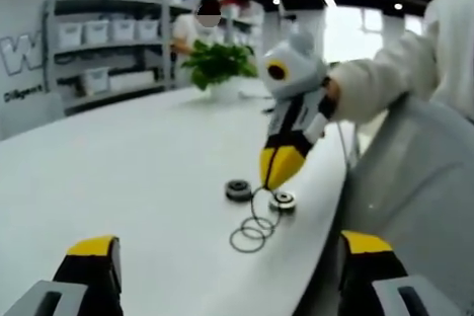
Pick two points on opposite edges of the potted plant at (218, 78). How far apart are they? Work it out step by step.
Physical size ~ 25.4 cm
Opposite edges: (216, 98), (222, 44)
Size in pixels = sqrt((222 - 216)**2 + (98 - 44)**2) = 54 px
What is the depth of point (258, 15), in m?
4.334
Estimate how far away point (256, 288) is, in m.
0.178
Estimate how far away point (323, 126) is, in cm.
22.1
